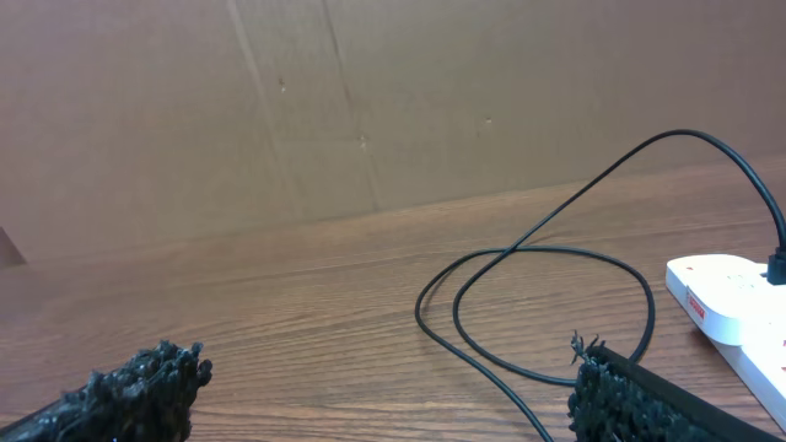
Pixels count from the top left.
- Left or right: where is the connector located at (776, 265) relative to the jaws?
- Right.
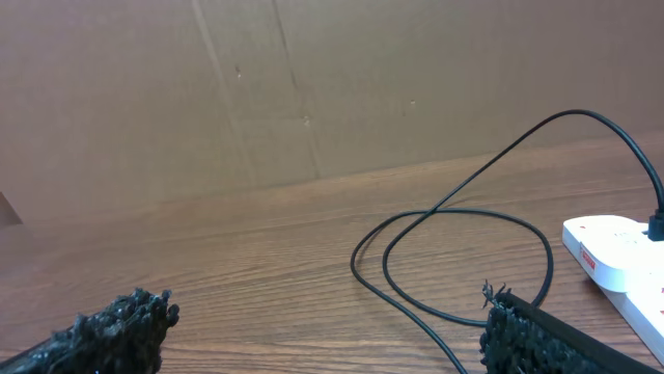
- Left or right: where is the connector located at (656, 223) relative to the jaws?
- Right.
